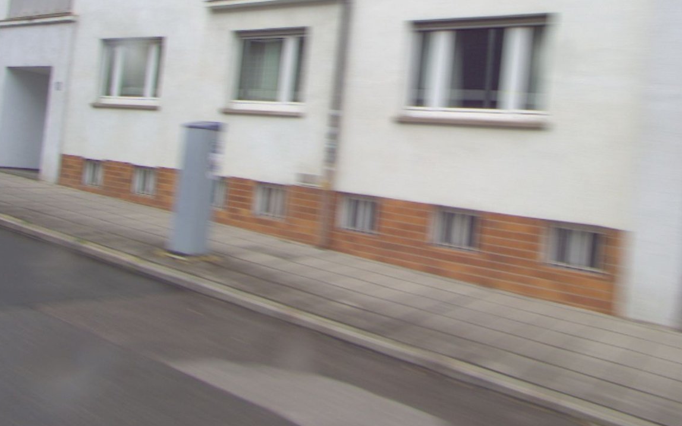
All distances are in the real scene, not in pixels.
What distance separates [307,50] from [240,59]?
1.86m

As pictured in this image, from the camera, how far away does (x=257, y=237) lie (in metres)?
9.87

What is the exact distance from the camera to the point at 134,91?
521 inches

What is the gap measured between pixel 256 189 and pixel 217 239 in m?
1.25

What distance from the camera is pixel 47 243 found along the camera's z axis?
8543mm

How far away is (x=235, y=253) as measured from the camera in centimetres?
846

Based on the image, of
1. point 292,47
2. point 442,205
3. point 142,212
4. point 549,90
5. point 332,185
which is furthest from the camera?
point 142,212

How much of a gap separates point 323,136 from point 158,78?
4.99 m

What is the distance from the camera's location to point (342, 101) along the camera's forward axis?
30.0 feet

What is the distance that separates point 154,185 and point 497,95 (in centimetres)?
741

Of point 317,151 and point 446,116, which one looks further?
point 317,151

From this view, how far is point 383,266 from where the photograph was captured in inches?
333

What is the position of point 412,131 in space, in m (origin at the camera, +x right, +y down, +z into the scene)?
(1.03, -1.13, 8.34)

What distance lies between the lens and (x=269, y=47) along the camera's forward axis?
1066cm

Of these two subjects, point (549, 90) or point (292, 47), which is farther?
point (292, 47)

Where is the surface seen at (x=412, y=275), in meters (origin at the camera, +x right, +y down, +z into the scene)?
(0.99, 0.82, 8.06)

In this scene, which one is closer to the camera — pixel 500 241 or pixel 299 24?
pixel 500 241

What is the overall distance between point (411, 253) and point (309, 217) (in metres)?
1.95

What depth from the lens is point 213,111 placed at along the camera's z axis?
11.0 m

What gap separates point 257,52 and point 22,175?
754 cm

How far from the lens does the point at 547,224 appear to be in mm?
7081

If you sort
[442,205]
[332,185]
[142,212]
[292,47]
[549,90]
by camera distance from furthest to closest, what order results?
[142,212], [292,47], [332,185], [442,205], [549,90]

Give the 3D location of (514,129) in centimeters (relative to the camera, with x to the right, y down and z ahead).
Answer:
(226, -105, 741)
